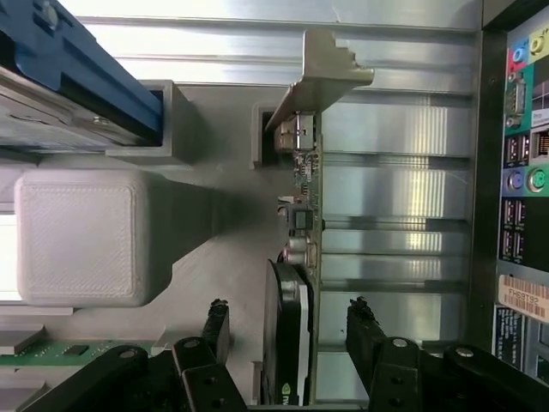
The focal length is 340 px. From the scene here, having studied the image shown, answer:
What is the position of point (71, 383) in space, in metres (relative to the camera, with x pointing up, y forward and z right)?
(-0.043, 0.083, -0.050)

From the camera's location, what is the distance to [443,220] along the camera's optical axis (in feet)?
0.704

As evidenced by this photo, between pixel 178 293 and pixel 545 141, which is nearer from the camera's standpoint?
pixel 545 141

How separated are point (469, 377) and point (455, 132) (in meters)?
0.167

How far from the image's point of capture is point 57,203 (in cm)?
6.6

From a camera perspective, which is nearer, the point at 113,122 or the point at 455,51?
the point at 113,122

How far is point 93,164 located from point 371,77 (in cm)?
17.5

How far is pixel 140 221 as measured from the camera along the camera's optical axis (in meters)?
0.067

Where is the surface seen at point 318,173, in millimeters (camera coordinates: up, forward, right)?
(13, 125, 17)

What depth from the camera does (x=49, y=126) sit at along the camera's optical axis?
128 mm

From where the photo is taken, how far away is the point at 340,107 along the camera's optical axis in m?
0.211

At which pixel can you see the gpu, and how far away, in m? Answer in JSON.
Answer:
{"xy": [296, 342], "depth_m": 0.133}

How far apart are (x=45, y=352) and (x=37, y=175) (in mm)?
174

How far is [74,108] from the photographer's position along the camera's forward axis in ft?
0.345

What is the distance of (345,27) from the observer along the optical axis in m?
0.209

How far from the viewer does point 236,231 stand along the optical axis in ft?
0.682

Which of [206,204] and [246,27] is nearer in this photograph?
[206,204]
